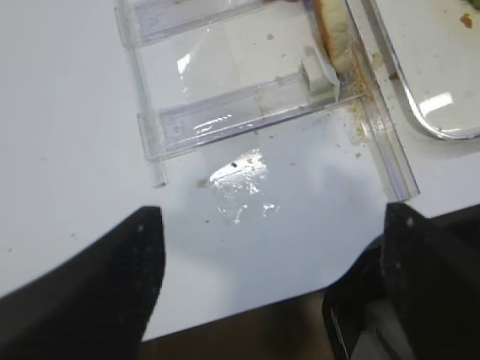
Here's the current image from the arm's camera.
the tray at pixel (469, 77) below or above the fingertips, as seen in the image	above
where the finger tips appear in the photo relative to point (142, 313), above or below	above
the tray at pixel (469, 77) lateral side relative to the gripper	right
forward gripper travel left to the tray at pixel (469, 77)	202 mm
